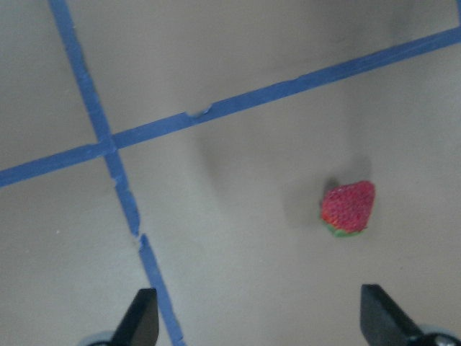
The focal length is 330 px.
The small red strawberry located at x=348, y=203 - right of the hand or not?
yes
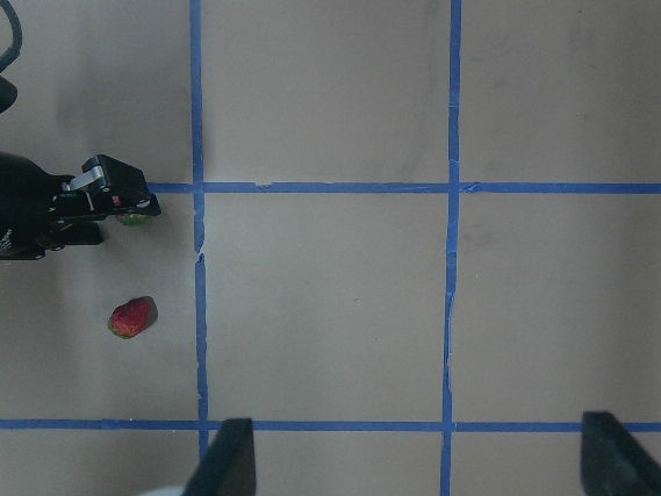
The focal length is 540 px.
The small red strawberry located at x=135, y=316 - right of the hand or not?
no
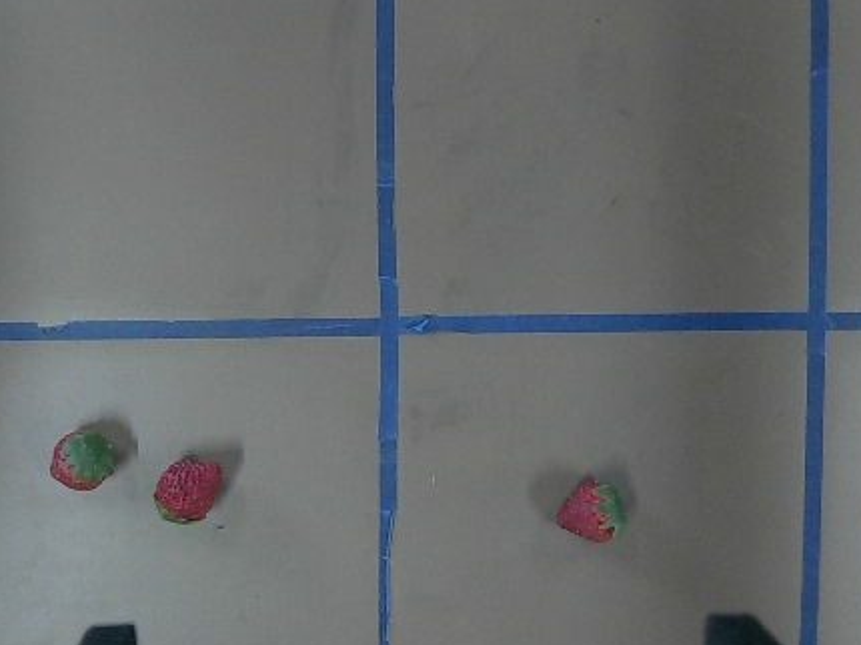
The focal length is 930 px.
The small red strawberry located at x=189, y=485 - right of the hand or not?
no
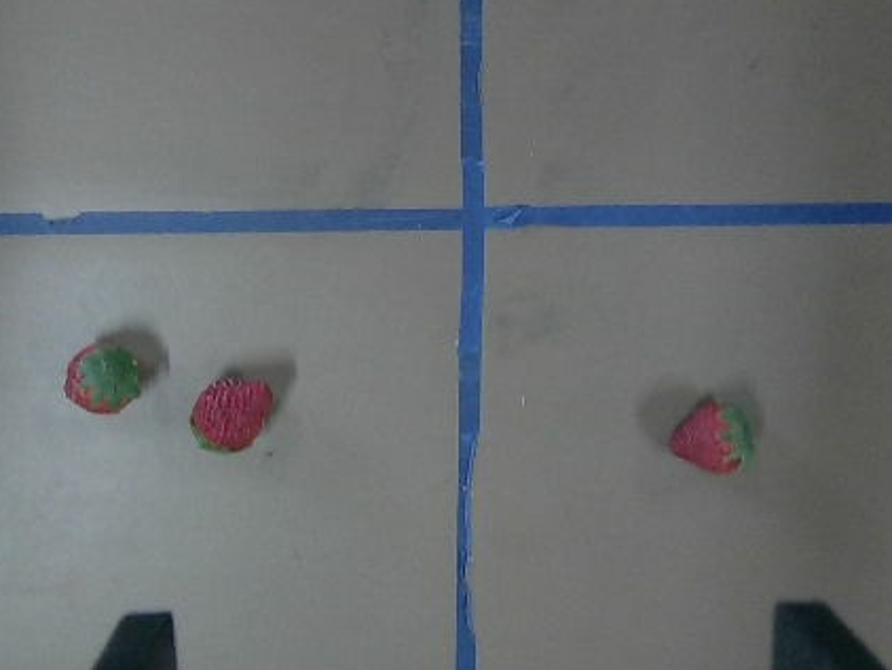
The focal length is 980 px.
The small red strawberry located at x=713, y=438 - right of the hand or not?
yes
